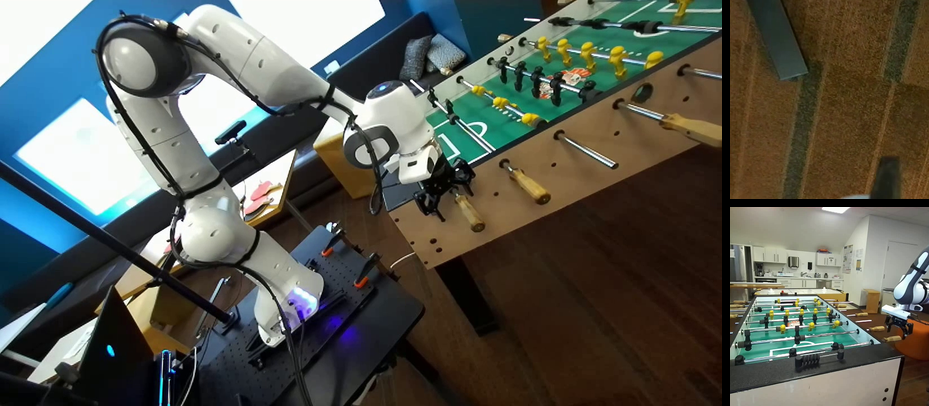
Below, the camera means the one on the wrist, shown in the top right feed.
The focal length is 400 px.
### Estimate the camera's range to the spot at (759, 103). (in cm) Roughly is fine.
113 cm

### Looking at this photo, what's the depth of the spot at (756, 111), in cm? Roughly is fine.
114 cm

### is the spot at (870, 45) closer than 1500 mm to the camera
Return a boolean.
true

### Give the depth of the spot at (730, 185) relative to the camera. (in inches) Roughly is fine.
48 in

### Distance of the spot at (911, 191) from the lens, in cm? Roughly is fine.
113 cm

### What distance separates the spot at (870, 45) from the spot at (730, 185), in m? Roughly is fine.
0.56 m

